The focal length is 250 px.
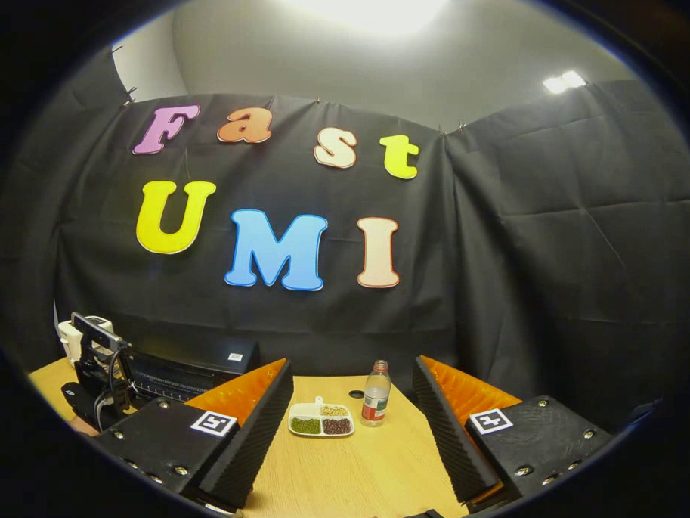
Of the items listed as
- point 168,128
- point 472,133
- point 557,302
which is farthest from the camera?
point 472,133

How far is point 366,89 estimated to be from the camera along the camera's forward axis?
995 millimetres

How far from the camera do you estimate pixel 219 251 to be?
73.3cm

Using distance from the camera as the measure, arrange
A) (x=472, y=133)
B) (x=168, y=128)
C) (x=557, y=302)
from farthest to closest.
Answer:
(x=472, y=133) > (x=168, y=128) > (x=557, y=302)

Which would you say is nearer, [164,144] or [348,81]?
[164,144]

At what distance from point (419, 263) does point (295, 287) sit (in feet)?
1.564

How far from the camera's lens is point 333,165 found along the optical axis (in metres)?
0.867

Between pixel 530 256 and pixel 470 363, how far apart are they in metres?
0.490

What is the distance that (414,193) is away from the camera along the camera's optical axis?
946 millimetres

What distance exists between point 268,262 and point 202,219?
0.295 metres

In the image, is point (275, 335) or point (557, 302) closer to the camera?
point (557, 302)

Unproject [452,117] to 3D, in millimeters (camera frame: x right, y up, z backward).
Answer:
(620, 941, -1091)

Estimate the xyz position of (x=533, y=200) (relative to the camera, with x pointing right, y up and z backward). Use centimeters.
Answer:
(65.5, 23.6, -63.7)

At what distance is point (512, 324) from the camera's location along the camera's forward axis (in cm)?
64.5

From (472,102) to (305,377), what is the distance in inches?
71.05

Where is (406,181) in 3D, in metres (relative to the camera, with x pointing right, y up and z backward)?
(0.258, 0.370, -0.946)

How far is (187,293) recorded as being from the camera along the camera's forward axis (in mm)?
687

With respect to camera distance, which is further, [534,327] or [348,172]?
[348,172]

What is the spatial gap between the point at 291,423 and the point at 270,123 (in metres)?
1.138

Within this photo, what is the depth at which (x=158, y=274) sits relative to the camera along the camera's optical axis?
664mm

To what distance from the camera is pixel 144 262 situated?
2.138ft

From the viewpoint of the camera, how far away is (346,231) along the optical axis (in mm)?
845

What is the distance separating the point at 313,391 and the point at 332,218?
64.1 cm
